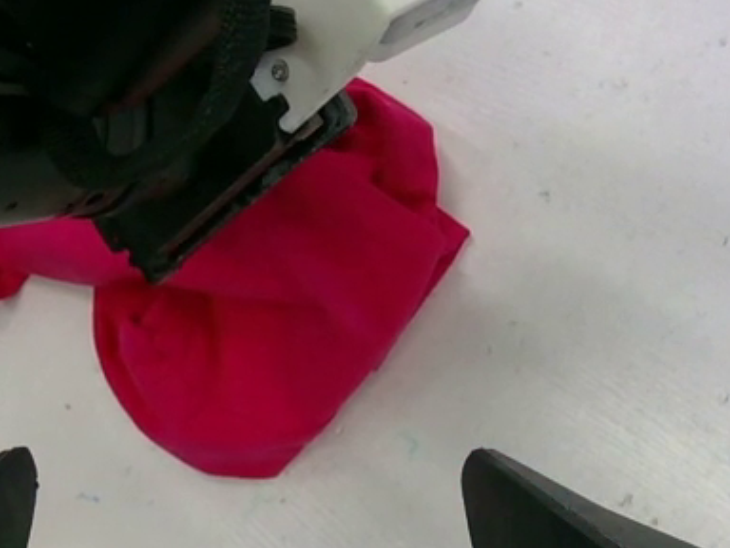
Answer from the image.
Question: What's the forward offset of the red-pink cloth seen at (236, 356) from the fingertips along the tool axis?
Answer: 7.0 inches

